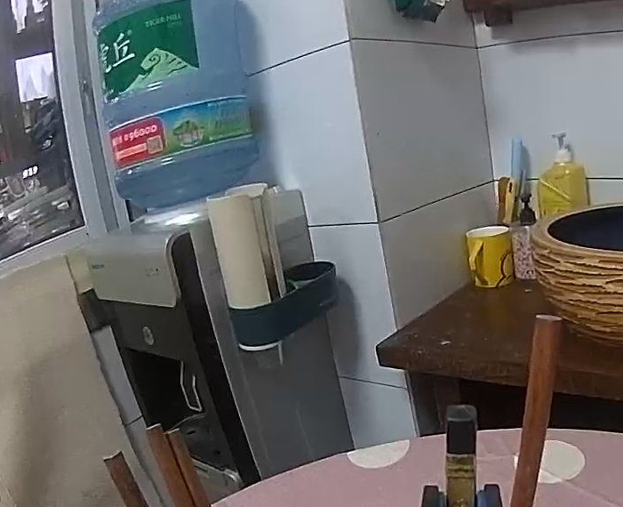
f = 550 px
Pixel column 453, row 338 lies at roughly 33 inches from the camera.
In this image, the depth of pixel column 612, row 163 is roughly 37 inches.
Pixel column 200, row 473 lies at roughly 38 inches from the camera.
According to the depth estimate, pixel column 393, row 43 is 35 inches from the camera.
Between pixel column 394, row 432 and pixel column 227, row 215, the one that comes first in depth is pixel column 227, row 215.
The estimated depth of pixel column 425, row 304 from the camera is 38 inches.
